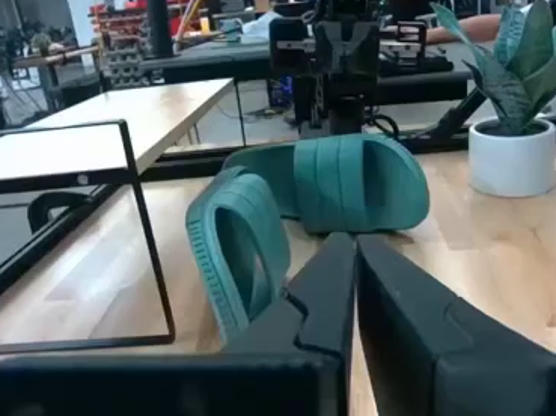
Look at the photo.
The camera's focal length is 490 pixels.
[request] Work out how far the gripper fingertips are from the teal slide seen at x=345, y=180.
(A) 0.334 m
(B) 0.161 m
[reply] (A)
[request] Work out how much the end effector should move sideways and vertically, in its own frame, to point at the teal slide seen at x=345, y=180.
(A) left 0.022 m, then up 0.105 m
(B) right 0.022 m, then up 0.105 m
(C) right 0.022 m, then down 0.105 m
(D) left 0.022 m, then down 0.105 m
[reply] (C)
